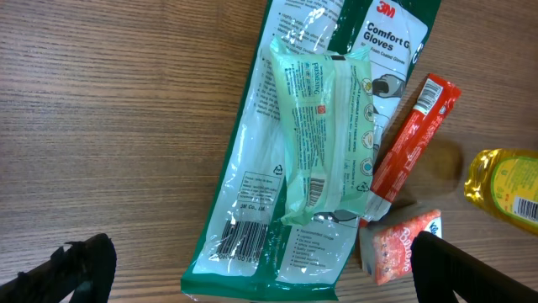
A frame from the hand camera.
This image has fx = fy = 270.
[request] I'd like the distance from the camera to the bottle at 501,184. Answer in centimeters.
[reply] Roughly 22.5 cm.
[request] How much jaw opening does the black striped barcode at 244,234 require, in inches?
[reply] Around 1.3 in, I'd say.
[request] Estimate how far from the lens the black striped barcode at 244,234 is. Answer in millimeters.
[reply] 207 mm.
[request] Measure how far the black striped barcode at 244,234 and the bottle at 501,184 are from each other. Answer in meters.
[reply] Roughly 0.216 m in a straight line.
